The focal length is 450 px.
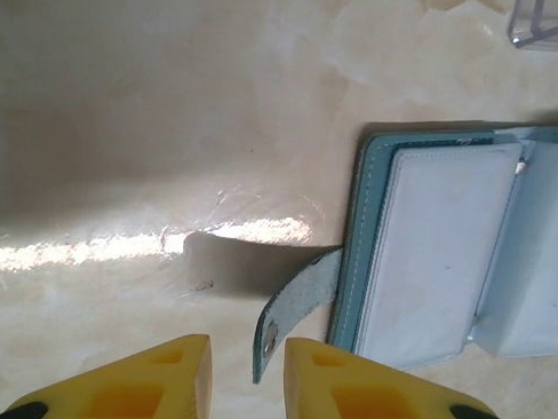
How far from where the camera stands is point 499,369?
9.85 inches

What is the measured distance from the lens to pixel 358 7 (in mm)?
128

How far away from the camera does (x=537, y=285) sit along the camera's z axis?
0.194 meters

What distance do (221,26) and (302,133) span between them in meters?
0.040

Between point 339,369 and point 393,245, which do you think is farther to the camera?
point 393,245

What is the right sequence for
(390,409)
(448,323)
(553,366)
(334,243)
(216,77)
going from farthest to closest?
1. (553,366)
2. (448,323)
3. (334,243)
4. (216,77)
5. (390,409)

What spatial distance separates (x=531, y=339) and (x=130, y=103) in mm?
195

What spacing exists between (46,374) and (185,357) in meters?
0.074

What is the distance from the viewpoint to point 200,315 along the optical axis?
0.476ft

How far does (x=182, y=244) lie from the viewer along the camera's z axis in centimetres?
13.2

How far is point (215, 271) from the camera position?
0.141 meters

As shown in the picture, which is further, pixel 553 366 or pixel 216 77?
pixel 553 366

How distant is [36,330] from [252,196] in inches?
2.83

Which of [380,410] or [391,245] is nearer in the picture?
[380,410]

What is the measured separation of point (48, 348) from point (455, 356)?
0.550 feet

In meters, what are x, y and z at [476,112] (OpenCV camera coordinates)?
(0.071, -0.035, 0.166)

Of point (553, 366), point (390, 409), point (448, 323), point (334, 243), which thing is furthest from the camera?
point (553, 366)

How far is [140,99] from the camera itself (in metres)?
0.110

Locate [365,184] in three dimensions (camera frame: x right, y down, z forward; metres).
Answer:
(0.028, -0.008, 0.149)

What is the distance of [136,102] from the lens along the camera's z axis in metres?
0.110

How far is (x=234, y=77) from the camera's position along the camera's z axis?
0.391ft

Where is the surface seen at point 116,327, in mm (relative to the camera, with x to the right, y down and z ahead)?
(-49, 35, 132)

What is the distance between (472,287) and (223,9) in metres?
0.148
